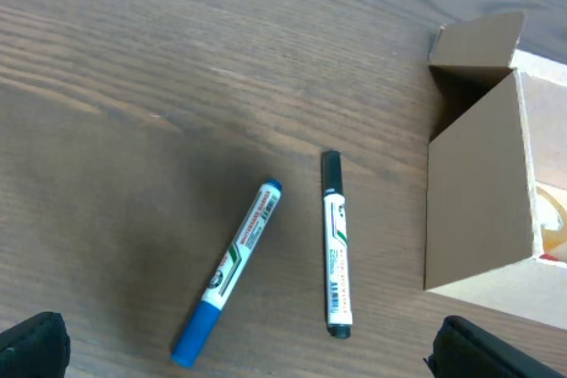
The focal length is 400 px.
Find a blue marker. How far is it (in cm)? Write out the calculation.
Position in the image: (203, 322)
Edges: (180, 364), (276, 180)
Size in pixels = sqrt((276 - 180)^2 + (364 - 180)^2) = 208 px
Actual size: about 13.8 cm
Depth = focal length * actual size / size in pixels = 400 * 13.8 / 208 = 26.5 cm
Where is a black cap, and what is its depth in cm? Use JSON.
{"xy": [331, 157], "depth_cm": 31.5}
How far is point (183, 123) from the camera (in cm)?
31.5
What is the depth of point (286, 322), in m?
0.268
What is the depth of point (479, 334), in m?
0.081
